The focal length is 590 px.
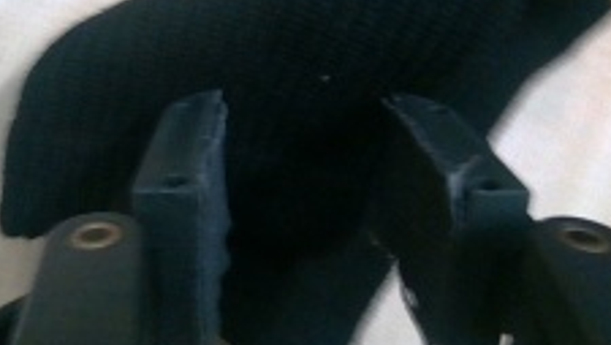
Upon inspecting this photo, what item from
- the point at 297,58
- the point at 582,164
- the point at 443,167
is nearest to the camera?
the point at 443,167

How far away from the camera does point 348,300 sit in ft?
0.38

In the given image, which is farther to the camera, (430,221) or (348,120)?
(348,120)

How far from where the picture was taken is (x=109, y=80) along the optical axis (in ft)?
0.31

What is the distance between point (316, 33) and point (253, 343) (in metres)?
0.06

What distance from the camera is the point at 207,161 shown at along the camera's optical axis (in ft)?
0.27

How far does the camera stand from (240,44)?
99mm

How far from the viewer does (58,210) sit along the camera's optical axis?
95 millimetres

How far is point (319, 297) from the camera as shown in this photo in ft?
0.38

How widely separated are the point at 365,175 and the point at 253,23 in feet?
0.12

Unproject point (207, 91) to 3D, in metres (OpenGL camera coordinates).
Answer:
(-0.017, 0.014, -0.100)

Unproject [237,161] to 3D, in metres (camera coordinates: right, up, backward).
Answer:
(-0.013, 0.002, -0.110)

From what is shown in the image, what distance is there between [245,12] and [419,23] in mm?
30

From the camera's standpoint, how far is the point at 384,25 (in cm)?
10.2

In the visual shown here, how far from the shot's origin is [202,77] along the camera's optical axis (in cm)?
9.9

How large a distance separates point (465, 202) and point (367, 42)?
3.9 centimetres

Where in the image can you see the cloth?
(354, 1)
